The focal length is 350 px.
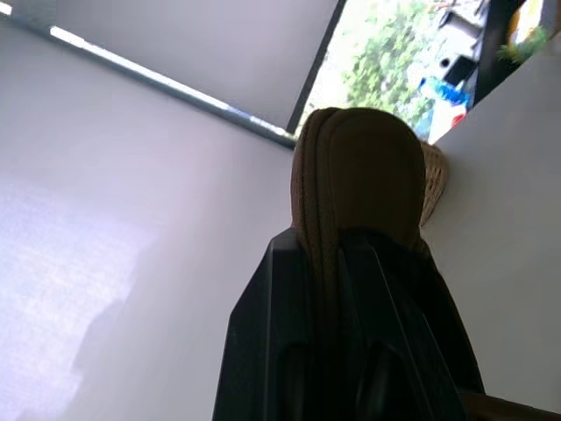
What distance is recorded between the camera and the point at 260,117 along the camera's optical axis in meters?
1.033

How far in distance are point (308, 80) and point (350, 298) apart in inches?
44.39

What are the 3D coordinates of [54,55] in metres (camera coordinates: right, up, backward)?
(-0.530, 0.373, -0.804)

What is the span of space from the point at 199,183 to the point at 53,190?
30.4cm

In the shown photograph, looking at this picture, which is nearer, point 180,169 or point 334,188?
point 334,188

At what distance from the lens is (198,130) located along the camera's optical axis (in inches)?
33.69

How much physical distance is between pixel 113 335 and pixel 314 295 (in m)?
0.719

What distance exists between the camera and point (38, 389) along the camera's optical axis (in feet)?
1.992

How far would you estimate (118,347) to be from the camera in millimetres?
666

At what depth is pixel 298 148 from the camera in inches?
3.54

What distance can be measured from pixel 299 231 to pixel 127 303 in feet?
2.348

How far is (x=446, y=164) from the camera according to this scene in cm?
57.7

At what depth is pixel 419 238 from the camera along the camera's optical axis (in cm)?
12.0

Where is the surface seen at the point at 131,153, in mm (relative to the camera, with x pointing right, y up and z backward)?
(-343, 140, -801)

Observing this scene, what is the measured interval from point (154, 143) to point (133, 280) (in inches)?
12.72

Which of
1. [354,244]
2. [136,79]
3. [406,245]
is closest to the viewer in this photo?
[354,244]

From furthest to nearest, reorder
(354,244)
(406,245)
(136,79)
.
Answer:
1. (136,79)
2. (406,245)
3. (354,244)

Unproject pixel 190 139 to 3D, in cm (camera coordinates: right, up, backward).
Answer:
(-21.8, 18.0, -84.7)

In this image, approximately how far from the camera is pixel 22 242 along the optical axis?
2.188ft

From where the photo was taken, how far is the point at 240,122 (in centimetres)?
88.8

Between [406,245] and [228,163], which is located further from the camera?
[228,163]

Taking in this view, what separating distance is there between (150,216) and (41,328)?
0.960 feet

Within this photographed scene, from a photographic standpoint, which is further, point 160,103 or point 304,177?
point 160,103
